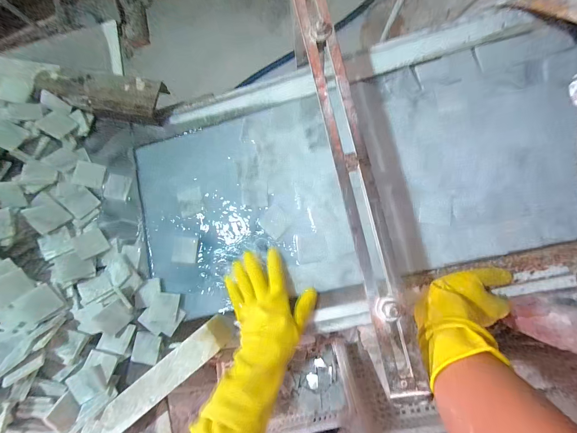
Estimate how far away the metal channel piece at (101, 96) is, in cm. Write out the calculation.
Opposite edges: (34, 80), (157, 103)
Physical span ≈ 25.1 cm
Span in pixels = sqrt((157 - 34)^2 + (103 - 80)^2) = 125 px
Focal length ≈ 260 px
Distance from the camera = focal length * physical span / span in pixels = 260 * 25.1 / 125 = 52.2 cm
